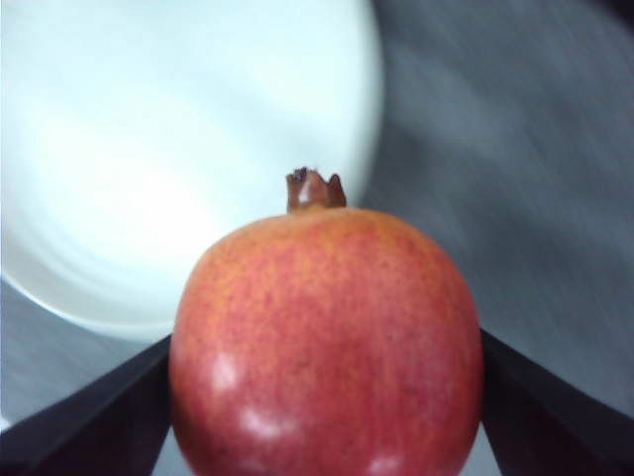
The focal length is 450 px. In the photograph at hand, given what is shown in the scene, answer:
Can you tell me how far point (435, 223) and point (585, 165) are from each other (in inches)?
2.44

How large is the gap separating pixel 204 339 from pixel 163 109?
0.15 metres

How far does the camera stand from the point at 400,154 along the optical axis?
0.628 ft

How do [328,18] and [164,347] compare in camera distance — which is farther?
[328,18]

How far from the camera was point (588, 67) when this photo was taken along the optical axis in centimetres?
17.7

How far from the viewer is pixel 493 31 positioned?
0.599 feet

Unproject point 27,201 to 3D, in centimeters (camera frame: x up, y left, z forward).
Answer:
(1.7, 14.5, 21.9)

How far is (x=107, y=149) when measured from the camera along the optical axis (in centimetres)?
21.5

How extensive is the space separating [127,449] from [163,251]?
0.463 ft

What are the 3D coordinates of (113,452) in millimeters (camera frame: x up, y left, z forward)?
(-37, 36, 76)

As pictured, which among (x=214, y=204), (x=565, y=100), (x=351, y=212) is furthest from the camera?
(x=214, y=204)

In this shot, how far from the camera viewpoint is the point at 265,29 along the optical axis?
0.20 meters

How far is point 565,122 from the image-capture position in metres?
0.18

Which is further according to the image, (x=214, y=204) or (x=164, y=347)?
(x=214, y=204)

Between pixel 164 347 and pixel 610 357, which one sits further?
pixel 610 357

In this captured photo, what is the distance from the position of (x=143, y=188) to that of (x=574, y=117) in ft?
0.62

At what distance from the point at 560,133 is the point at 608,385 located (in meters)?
0.10

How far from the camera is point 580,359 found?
0.18m

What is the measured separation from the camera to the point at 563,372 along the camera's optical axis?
18.3cm

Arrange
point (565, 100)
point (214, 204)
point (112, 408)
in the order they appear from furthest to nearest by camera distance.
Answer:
point (214, 204), point (565, 100), point (112, 408)

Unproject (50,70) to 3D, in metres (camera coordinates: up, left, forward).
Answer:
(0.081, 0.134, 0.219)

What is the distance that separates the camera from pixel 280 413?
0.262 feet

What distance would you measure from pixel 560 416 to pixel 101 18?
0.24 meters
